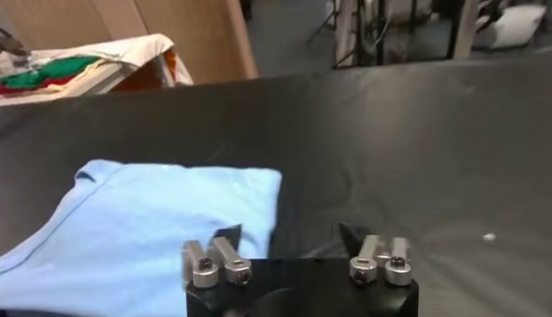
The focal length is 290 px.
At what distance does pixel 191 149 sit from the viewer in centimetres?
45.1

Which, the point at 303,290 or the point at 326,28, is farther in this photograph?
the point at 326,28

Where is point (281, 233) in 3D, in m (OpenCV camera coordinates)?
(0.006, 0.076, 0.297)

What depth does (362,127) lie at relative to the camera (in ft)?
1.35

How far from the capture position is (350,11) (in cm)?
224.3

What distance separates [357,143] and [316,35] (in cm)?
341.0

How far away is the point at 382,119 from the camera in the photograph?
417mm

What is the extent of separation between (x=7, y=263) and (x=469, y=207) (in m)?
0.47

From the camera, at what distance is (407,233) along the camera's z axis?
0.27 meters

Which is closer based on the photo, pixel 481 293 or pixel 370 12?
pixel 481 293

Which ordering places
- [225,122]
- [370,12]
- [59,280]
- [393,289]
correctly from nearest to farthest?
[393,289]
[59,280]
[225,122]
[370,12]

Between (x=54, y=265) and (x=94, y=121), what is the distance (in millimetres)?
397

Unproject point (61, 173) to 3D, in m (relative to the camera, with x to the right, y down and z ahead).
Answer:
(-0.345, 0.024, 0.468)

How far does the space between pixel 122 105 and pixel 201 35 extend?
1.39 meters

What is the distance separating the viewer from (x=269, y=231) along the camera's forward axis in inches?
10.94

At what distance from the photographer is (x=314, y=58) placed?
9.650 feet

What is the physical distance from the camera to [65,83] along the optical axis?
32.99 inches

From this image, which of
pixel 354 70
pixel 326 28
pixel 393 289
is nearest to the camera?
pixel 393 289

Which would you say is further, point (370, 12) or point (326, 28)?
point (326, 28)

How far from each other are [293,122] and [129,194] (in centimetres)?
25.0

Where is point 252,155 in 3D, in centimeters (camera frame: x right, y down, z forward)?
(-3.3, -0.4, 40.9)

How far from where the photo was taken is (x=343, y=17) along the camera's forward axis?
95.51 inches

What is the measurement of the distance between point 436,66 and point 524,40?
94.77 inches
